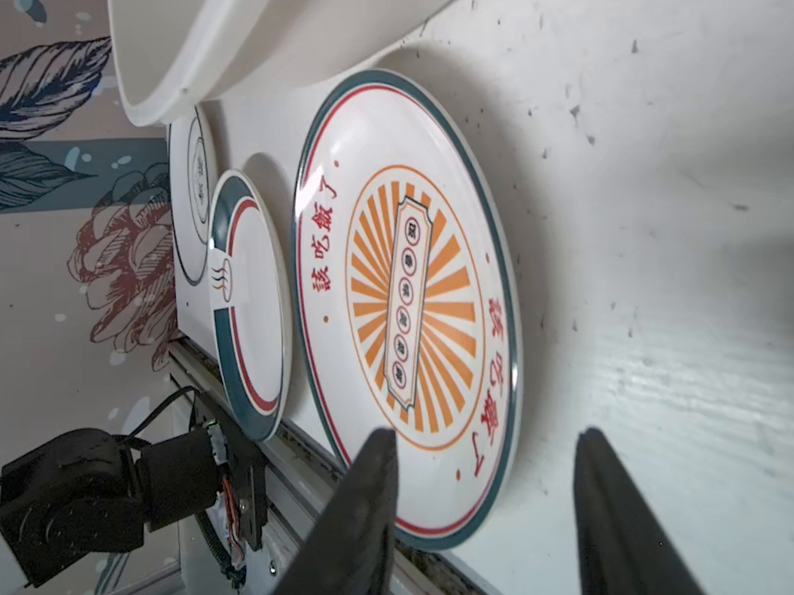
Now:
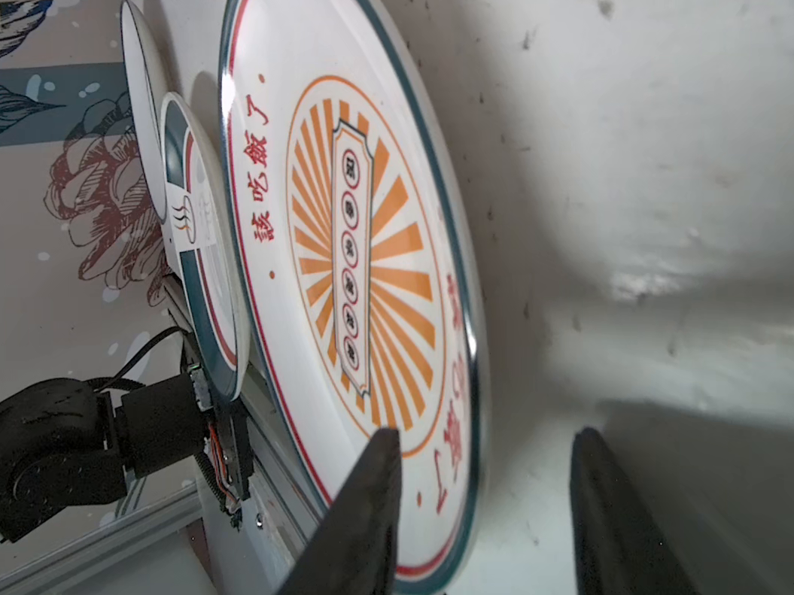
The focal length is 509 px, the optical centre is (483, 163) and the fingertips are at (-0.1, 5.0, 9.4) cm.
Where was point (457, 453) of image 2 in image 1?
[495, 424]
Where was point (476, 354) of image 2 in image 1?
[514, 347]
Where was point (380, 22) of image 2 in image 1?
[451, 129]
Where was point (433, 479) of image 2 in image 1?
[470, 454]
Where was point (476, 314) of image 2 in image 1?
[516, 321]
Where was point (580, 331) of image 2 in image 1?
[577, 331]
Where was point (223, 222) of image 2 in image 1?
[282, 276]
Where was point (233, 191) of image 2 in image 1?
[298, 250]
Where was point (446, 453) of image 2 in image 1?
[483, 431]
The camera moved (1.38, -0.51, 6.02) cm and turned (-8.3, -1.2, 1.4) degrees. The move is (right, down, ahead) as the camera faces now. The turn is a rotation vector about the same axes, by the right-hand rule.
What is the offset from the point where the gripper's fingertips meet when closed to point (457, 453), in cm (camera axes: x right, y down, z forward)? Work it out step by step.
Match in image 1: (495, 424)
Lens distortion: small
With the camera's turn undone = (495, 424) rotated by (8.3, 1.2, -1.4) degrees = (510, 336)
Disparity in y = 336 - 453 = -117 px
Pixels from centre = 336 - 163 = 173 px
Depth = (focal length * move down - pixels from centre * move ahead) / disparity = (509 * (-0.51) - 173 * 6.02) / (-117) = (-259.59 - 1041.46) / (-117) = -1301.05 / (-117) = 11.1 cm
Right of the camera: about -0.6 cm
Down from the camera: about 5.9 cm
Offset = (right, down, depth) - fingertips = (-0.6, 5.9, 11.1) - (-0.1, 5.0, 9.4) = (-0.5, 0.9, 1.7) cm
Is that point where the fingertips would close? maybe
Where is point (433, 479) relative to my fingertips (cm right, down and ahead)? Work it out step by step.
Match in image 1: (470, 454)
Lens distortion: small
With the camera's turn undone = (470, 454) rotated by (8.3, 1.2, -1.4) degrees = (487, 363)
Disparity in y = 363 - 479 = -116 px
Pixels from centre = 363 - 163 = 200 px
Depth = (focal length * move down - pixels from centre * move ahead) / disparity = (509 * (-0.51) - 200 * 6.02) / (-116) = (-259.59 - 1204) / (-116) = -1463.59 / (-116) = 12.6 cm
Right of the camera: about -1.3 cm
Down from the camera: about 7.4 cm
Offset = (right, down, depth) - fingertips = (-1.3, 7.4, 12.6) - (-0.1, 5.0, 9.4) = (-1.2, 2.4, 3.2) cm
Is that point where the fingertips would close? no
